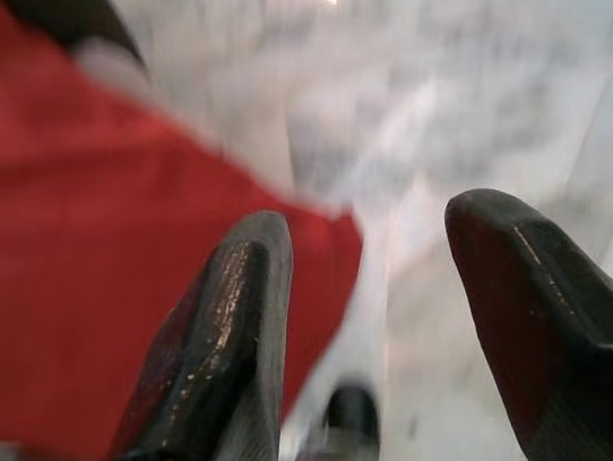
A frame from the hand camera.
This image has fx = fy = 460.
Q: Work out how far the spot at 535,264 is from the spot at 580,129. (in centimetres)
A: approx 74.5 cm
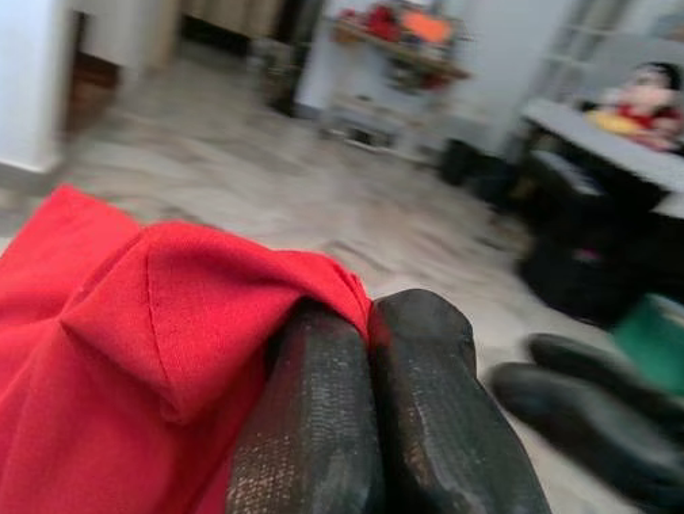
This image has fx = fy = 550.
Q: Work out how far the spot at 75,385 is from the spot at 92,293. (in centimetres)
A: approx 1.7 cm
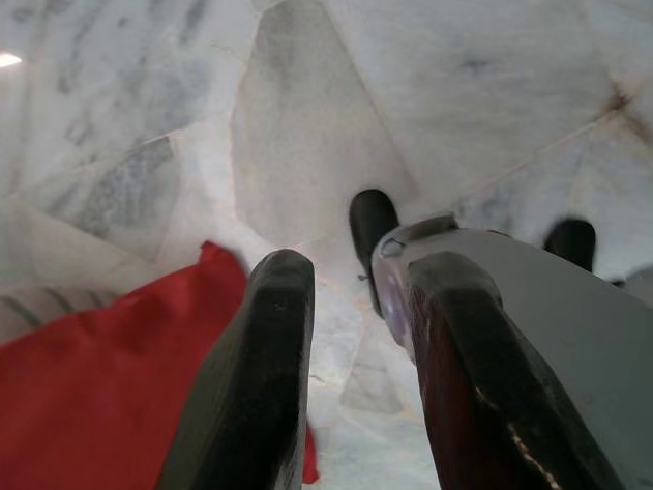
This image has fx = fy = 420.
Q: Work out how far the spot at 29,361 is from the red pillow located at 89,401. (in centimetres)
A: approx 6.6 cm
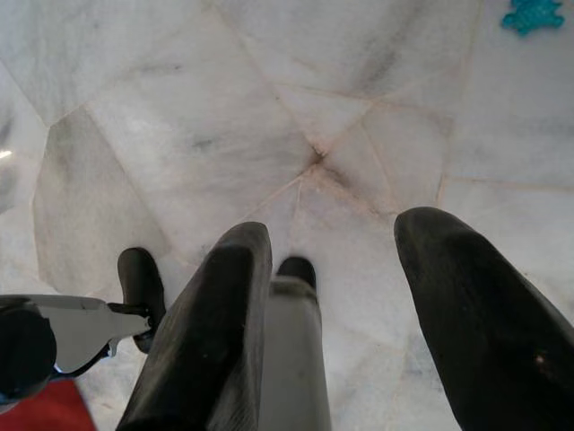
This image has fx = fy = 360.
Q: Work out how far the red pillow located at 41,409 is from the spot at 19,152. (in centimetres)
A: approx 48.7 cm
